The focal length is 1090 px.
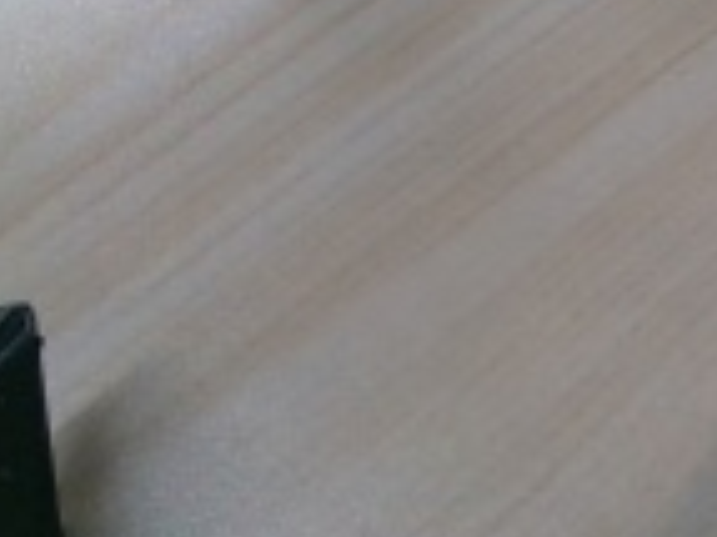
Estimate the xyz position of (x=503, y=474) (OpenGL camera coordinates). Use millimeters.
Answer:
(14, -20, -104)

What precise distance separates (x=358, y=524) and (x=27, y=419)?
33 millimetres

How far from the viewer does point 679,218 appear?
0.117 metres

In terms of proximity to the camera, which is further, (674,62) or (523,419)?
(674,62)

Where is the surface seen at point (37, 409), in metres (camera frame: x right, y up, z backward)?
(-0.025, -0.011, -0.087)

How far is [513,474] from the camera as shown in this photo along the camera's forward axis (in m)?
0.104

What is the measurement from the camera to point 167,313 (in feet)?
0.371

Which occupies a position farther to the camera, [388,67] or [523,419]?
[388,67]

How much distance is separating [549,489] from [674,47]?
0.187 feet

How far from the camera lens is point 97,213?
0.391 feet

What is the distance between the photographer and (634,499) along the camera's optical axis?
10.2cm

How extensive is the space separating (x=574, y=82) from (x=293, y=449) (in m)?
0.054

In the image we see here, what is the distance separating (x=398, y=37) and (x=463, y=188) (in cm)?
2.2

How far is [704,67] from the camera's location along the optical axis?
12.7 cm

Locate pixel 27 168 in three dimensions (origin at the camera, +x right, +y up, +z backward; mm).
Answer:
(-37, 11, -122)

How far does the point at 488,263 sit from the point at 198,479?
0.037m

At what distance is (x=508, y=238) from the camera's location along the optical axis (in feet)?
0.382

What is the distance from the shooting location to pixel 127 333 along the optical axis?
0.112 metres

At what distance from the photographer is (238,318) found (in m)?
0.113

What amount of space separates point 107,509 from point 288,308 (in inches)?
1.05
